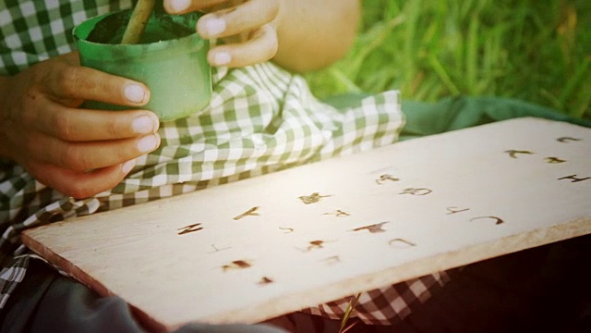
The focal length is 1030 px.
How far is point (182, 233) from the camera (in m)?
0.687
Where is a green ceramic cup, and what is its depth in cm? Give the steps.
Pixel: (150, 60)
Edge pixels: (75, 29), (210, 84)
Size in pixels = sqrt((210 - 75)^2 + (84 - 29)^2) = 146 px
Real size: about 9.2 cm
Distance from the camera = focal length * real size / size in pixels = 1030 * 9.2 / 146 = 64.9 cm
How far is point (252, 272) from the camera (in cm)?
61.6
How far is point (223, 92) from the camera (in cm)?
79.2
